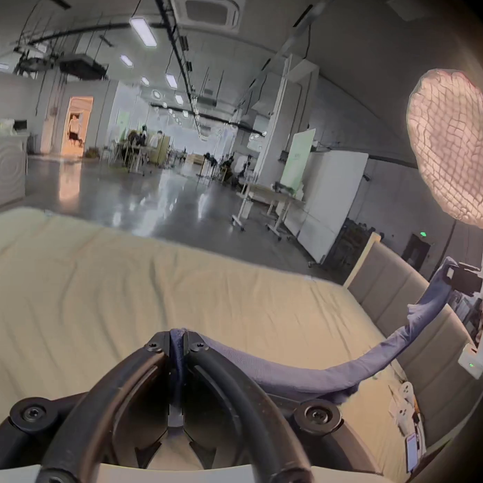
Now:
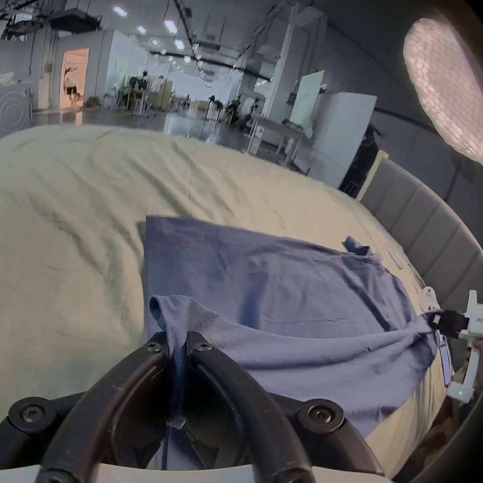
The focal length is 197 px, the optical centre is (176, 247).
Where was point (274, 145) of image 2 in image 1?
[266, 204]
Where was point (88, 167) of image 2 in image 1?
[57, 328]
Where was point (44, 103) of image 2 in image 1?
[46, 146]
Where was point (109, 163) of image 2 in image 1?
[77, 321]
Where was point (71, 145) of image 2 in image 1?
[44, 270]
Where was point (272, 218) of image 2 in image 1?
hidden
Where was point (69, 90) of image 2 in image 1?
[72, 135]
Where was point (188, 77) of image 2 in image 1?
[186, 130]
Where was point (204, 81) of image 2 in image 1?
[200, 135]
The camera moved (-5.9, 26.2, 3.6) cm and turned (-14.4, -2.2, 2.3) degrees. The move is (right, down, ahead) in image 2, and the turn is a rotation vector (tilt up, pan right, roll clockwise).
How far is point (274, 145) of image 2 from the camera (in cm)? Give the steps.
Same point in image 1: (266, 204)
Lens distortion: too large to triangulate
Depth ≈ 471.5 cm
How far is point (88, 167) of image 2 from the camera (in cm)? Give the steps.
Same point in image 1: (57, 328)
Lens distortion: too large to triangulate
Depth ≈ 37.3 cm
